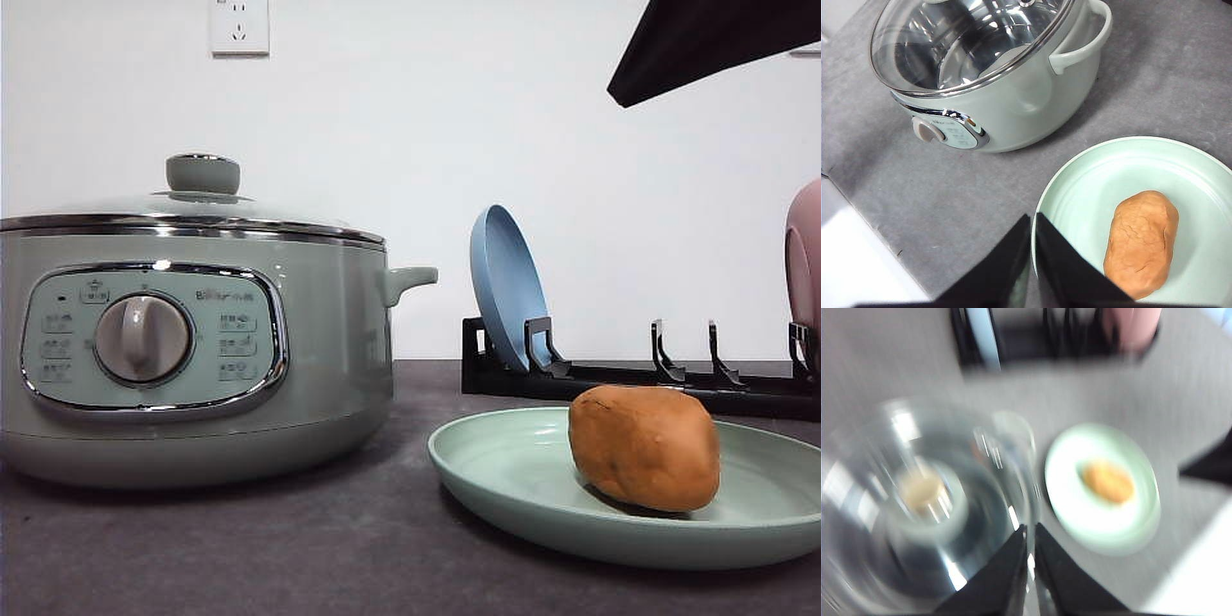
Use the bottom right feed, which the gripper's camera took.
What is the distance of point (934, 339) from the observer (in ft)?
1.97

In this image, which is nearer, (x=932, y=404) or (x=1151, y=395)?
(x=932, y=404)

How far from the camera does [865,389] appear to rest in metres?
0.53

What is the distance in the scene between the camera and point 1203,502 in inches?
22.17

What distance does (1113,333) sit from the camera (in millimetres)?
616

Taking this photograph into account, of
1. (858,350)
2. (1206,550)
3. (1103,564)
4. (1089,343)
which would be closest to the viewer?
(1103,564)

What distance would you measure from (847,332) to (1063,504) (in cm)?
53.0

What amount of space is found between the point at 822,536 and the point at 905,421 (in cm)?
14.8

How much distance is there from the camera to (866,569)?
336mm

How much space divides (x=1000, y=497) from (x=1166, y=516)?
313mm

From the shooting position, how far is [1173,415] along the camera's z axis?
0.65 m

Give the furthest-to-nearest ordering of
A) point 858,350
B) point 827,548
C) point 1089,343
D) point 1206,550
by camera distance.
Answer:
1. point 1089,343
2. point 858,350
3. point 1206,550
4. point 827,548

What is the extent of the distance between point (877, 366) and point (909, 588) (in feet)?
1.34

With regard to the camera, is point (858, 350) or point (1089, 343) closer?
point (858, 350)

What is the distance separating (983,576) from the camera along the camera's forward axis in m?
0.08

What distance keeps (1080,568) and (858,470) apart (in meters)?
0.33

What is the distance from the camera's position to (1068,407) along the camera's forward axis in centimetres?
59.6

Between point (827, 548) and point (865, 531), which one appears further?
point (865, 531)

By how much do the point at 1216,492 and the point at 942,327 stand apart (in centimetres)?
65.1

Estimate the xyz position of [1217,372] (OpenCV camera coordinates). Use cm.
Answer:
(46.0, -22.4, 73.5)

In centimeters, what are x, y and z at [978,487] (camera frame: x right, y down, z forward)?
(-8.4, 4.0, 43.7)

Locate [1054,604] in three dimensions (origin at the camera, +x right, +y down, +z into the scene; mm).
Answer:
(5, 36, 74)

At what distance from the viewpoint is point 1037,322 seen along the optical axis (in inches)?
25.85
